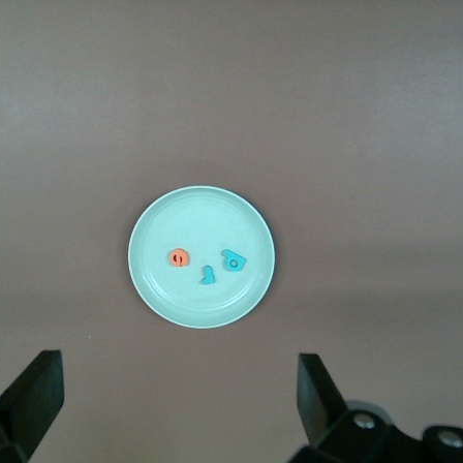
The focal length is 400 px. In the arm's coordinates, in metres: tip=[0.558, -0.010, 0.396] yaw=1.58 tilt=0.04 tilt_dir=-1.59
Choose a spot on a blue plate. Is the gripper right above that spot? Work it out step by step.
Blue plate: at (202, 246)
Going straight down, the gripper lands at: (212, 227)
Gap right in the image ≈ -0.014 m
Gap up in the image ≈ -0.028 m
Image right, in the arm's axes = (cos(yaw), sin(yaw)) = (cos(1.58), sin(1.58)) = (-0.009, 1.000)
Image up, in the arm's axes = (-sin(yaw), cos(yaw)) = (-1.000, -0.009)
Move = gap right × image right + gap up × image up = -0.014 × (-0.009, 1.000) + (-0.028) × (-1.000, -0.009) = (0.028, -0.014) m
New position = tip + move = (0.558, -0.010) + (0.028, -0.014) = (0.586, -0.024) m
Length of the move = √(0.028² + (-0.014)²) = 0.031 m
Lined up (within 0.02 m)? 0.031 ≥ 0.02, so no
